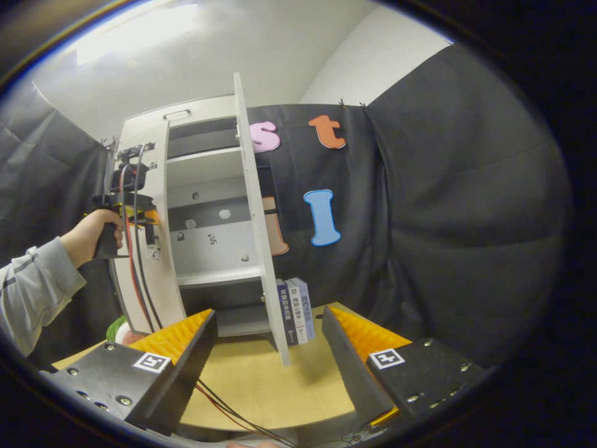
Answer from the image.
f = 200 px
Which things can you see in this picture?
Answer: There is an open white cabinet, colorful letters on black cloth, boxes or books, a wooden table, a person's arm, cables and gripper jaws with orange pads.
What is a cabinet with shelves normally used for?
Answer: It is normally used for storing and organizing things behind doors.
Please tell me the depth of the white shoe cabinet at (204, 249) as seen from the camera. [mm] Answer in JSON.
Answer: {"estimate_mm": 765}
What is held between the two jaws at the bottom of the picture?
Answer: Nothing, they are open.
